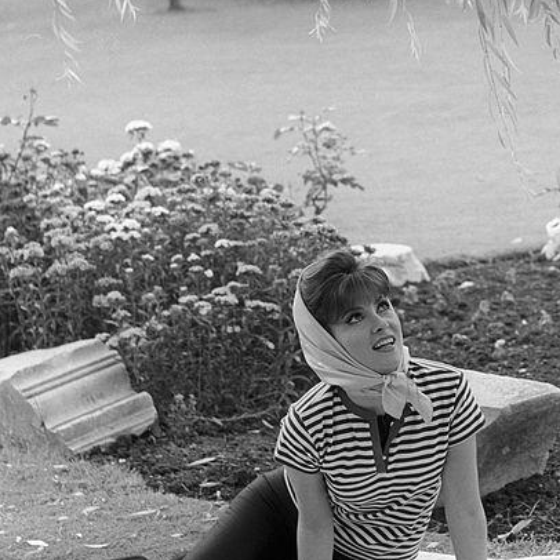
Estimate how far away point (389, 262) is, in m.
7.602
